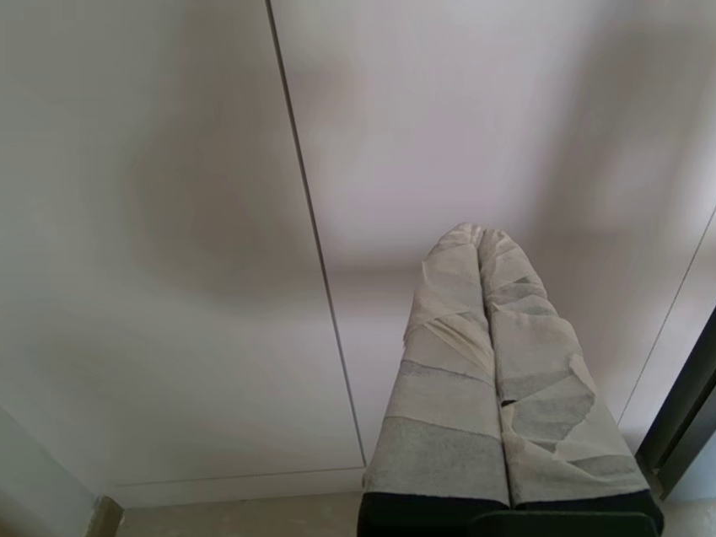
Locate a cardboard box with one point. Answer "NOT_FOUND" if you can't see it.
NOT_FOUND
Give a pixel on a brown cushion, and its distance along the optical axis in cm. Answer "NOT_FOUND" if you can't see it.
NOT_FOUND
